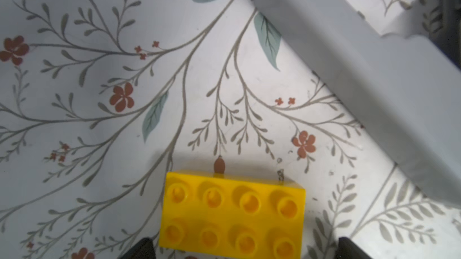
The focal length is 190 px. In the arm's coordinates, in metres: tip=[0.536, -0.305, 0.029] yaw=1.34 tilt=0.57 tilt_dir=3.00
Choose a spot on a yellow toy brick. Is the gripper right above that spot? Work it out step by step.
Yellow toy brick: pixel (227, 216)
Going straight down, the gripper lands at: (243, 246)
Gap right in the picture ≈ -0.006 m
Gap up in the picture ≈ 0.017 m
Picture right, in the arm's axes = (cos(yaw), sin(yaw)) = (cos(1.34), sin(1.34)) = (0.229, 0.973)
Picture up, in the arm's axes = (-sin(yaw), cos(yaw)) = (-0.973, 0.229)
Move = gap right · picture right + gap up · picture up = -0.006 · (0.229, 0.973) + 0.017 · (-0.973, 0.229) = (-0.018, -0.002) m
New position = tip + move = (0.536, -0.305) + (-0.018, -0.002) = (0.518, -0.307) m
Length of the move = √((-0.018)² + (-0.002)²) = 0.018 m
Lined up (within 0.02 m)? 0.018 < 0.02, so yes
